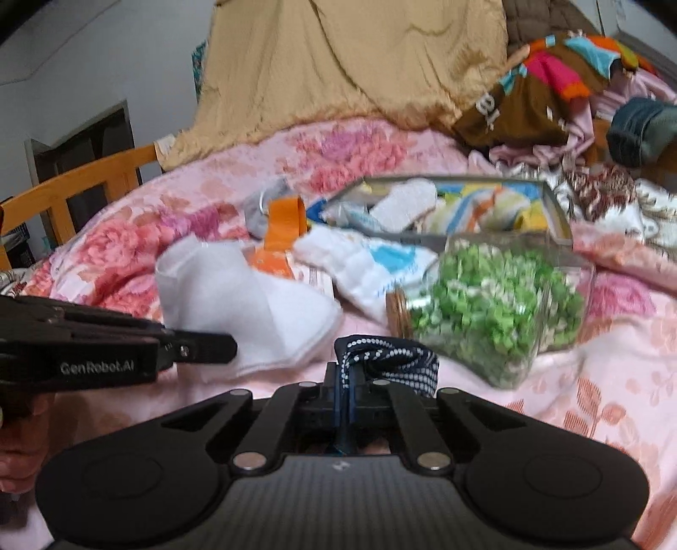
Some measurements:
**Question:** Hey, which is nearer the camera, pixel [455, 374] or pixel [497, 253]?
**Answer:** I'd say pixel [455, 374].

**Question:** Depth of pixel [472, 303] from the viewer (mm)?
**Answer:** It's about 208 millimeters away.

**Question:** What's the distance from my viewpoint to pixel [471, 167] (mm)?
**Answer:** Roughly 602 millimeters from the viewpoint.

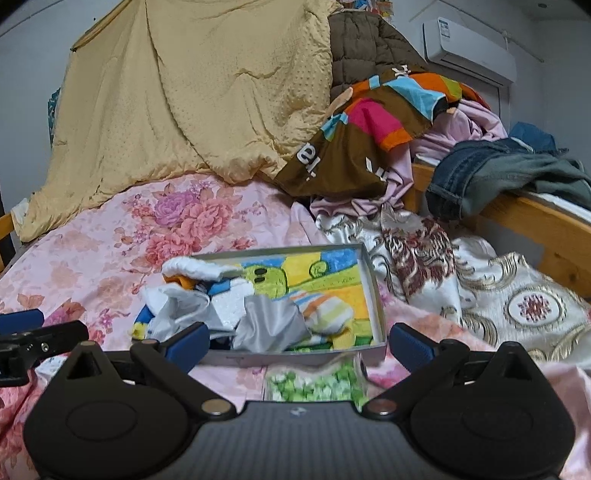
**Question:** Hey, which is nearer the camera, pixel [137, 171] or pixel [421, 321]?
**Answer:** I'd say pixel [421, 321].

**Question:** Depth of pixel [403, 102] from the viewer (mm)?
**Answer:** It's about 568 millimeters away.

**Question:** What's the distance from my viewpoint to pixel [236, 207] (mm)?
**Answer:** Roughly 732 millimeters from the viewpoint.

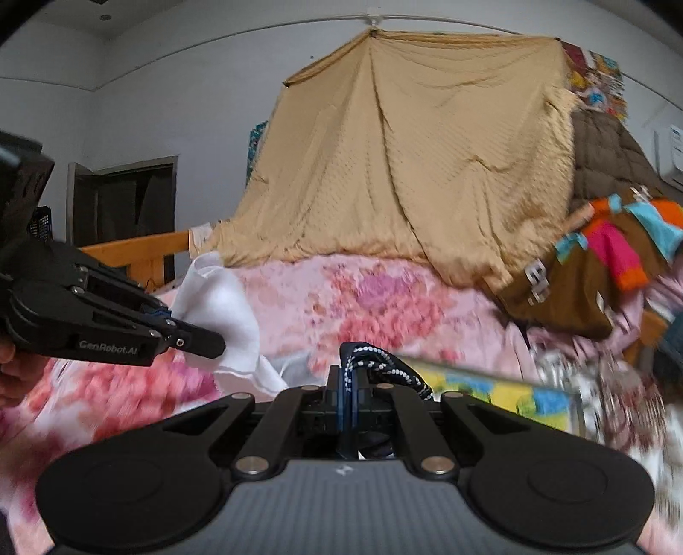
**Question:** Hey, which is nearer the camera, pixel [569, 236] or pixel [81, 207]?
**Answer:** I'd say pixel [569, 236].

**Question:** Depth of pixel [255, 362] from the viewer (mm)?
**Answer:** It's about 191 millimeters away.

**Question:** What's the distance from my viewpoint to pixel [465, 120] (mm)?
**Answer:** Roughly 975 millimeters from the viewpoint.

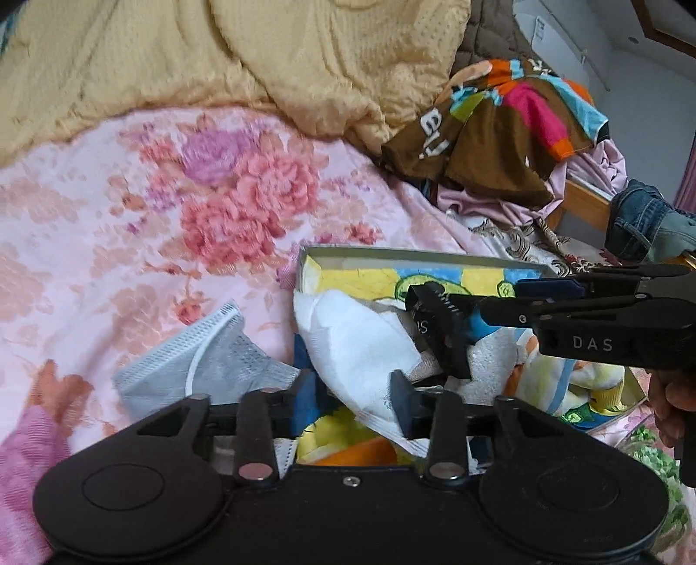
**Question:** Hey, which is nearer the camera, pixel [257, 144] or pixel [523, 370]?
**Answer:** I'd say pixel [523, 370].

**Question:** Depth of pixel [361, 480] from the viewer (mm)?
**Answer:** It's about 60 millimeters away.

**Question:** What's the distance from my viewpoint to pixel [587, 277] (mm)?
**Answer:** Roughly 175 millimeters from the viewpoint.

